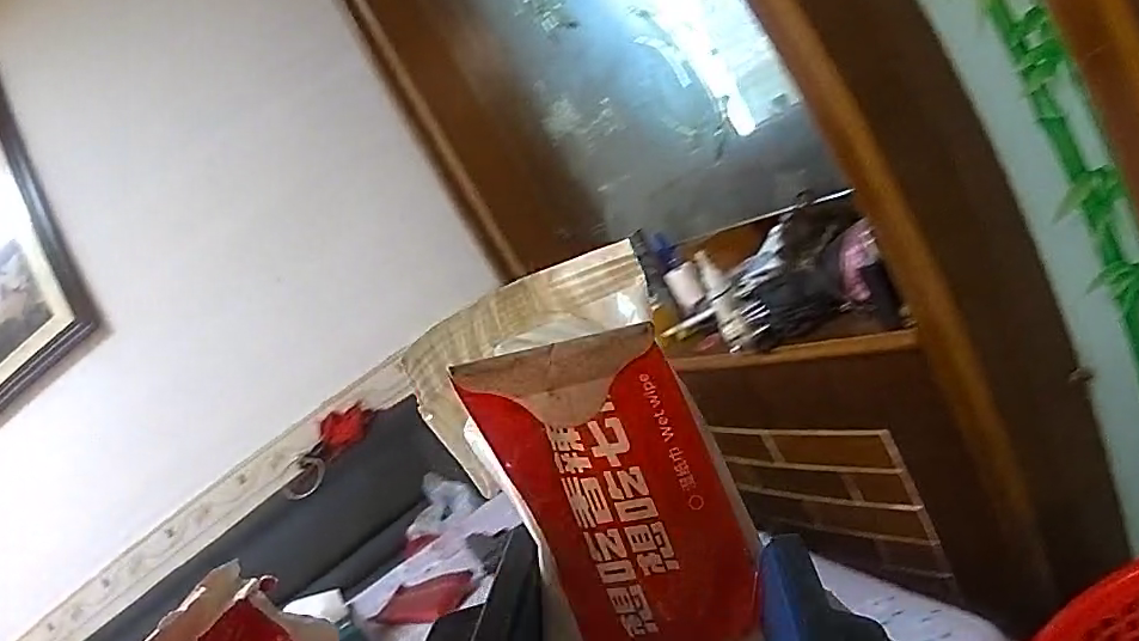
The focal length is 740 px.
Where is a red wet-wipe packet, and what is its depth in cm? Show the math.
Pixel: (628, 527)
Edges: (538, 534), (710, 450)
Span in the image = √((710 - 538)² + (534 - 450)²) = 191 px
Physical span ≈ 3.3 cm
Distance = focal length × physical span / span in the image = 740 × 3.3 / 191 = 12.8 cm
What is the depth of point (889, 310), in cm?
64.3
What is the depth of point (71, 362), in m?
1.70
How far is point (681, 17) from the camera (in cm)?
85.8
